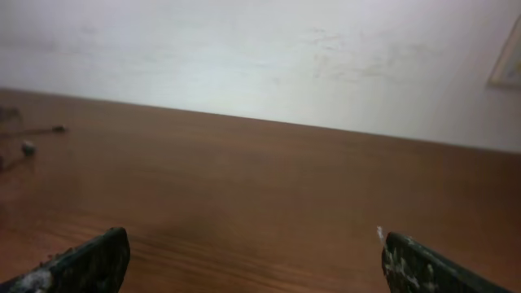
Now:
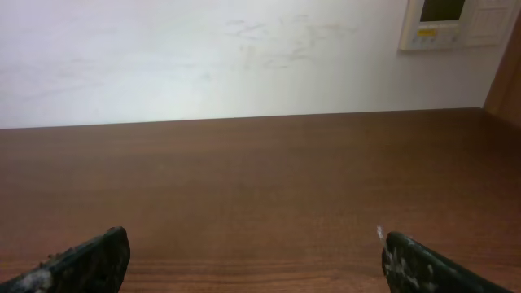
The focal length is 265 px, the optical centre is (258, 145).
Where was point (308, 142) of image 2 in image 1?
[368, 163]
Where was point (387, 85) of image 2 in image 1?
[465, 118]
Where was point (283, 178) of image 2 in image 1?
[338, 194]
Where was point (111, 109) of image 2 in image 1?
[181, 95]
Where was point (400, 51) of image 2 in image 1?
[490, 84]
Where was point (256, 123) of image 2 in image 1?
[315, 133]
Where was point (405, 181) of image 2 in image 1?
[475, 226]
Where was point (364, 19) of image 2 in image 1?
[454, 44]
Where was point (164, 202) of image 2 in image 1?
[220, 192]
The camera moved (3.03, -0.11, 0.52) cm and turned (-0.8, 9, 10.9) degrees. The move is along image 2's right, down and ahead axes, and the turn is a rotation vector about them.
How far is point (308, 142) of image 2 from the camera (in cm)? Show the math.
Same point in image 1: (368, 163)
Lens distortion: small
With the camera's turn undone = (368, 163) rotated by (0.8, -9, -10.9) degrees = (323, 142)
Shift in x = 323 − 308 = 15 px
Pixels from centre = 323 − 258 = 65 px
Depth = (focal length × move right − pixels from centre × move ahead) ÷ shift = (265 × 3.03 − 65 × 0.52) ÷ 15 = (802.95 − 33.8) ÷ 15 = 769.15 ÷ 15 = 51.3 cm
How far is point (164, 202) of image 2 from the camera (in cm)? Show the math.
Same point in image 1: (220, 192)
Lens distortion: small
With the camera's turn undone = (220, 192) rotated by (0.8, -9, -10.9) degrees = (186, 200)
Shift in x = 186 − 164 = 22 px
Pixels from centre = 186 − 258 = -72 px
Depth = (focal length × move right − pixels from centre × move ahead) ÷ shift = (265 × 3.03 − (-72) × 0.52) ÷ 22 = (802.95 − (-37.44)) ÷ 22 = 840.39 ÷ 22 = 38.2 cm
